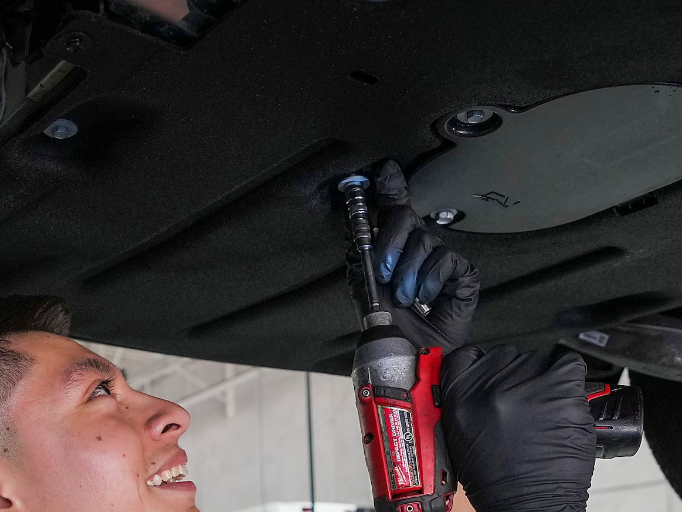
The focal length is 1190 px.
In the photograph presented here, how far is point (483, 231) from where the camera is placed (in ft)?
5.36

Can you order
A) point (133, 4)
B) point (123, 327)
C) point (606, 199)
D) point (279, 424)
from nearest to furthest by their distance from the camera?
1. point (133, 4)
2. point (606, 199)
3. point (123, 327)
4. point (279, 424)

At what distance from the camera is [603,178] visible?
4.87ft

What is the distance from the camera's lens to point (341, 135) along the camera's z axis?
1.32 metres

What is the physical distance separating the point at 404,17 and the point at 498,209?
0.50m

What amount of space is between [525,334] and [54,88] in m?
1.05

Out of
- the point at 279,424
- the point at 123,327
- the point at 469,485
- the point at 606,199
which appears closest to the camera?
the point at 469,485

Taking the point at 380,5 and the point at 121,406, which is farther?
the point at 121,406

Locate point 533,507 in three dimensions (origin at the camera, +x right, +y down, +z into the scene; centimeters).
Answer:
(20, 26, 126)

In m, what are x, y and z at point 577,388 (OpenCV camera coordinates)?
(0.26, 0.15, 1.36)

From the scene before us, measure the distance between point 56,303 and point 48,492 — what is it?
1.04 ft

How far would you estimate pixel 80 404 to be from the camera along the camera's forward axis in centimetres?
140

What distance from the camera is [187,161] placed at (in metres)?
1.36

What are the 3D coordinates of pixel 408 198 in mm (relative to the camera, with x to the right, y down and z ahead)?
(79, -68, 1458)

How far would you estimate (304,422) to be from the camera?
39.1ft

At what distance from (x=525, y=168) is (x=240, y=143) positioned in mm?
354

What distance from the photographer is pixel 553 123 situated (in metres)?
1.35

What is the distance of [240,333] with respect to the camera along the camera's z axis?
1.95m

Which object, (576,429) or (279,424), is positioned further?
(279,424)

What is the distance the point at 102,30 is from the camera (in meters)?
1.10

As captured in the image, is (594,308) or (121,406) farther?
(594,308)

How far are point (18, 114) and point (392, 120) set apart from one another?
1.32 ft

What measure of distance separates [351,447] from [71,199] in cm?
914
